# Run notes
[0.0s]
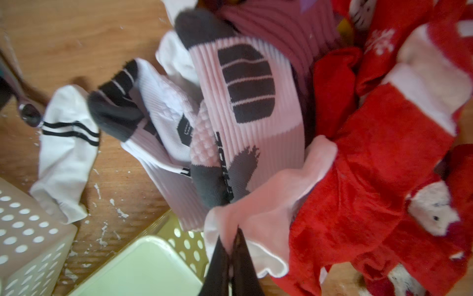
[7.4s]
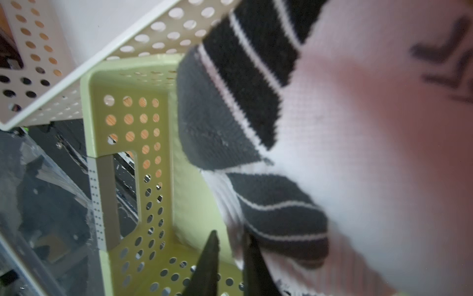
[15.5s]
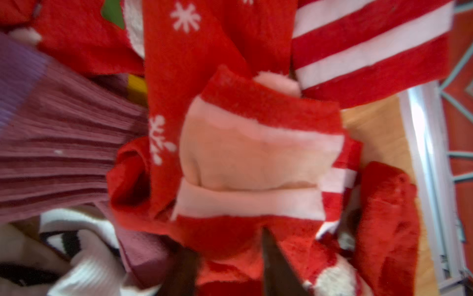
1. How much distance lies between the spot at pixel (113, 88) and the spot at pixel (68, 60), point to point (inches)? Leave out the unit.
0.9
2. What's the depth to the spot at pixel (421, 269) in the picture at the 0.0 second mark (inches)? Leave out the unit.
5.0
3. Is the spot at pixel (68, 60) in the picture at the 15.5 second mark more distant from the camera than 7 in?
no
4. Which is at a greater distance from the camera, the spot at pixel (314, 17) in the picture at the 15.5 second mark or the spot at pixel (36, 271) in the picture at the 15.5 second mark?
spot at pixel (36, 271) in the picture at the 15.5 second mark
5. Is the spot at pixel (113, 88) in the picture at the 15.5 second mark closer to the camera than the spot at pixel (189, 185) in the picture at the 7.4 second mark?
yes
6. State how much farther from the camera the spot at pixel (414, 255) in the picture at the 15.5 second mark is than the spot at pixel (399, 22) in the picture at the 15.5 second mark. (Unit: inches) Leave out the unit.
1.6
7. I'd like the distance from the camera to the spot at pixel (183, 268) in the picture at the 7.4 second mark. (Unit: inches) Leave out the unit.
7.7
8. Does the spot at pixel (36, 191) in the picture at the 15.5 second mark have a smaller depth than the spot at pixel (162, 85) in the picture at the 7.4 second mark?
yes
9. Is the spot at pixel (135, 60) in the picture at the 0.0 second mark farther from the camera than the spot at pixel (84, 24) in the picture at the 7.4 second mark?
no
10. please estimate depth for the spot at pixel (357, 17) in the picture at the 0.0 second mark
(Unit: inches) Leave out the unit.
6.4
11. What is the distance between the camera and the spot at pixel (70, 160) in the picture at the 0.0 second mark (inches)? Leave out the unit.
8.4
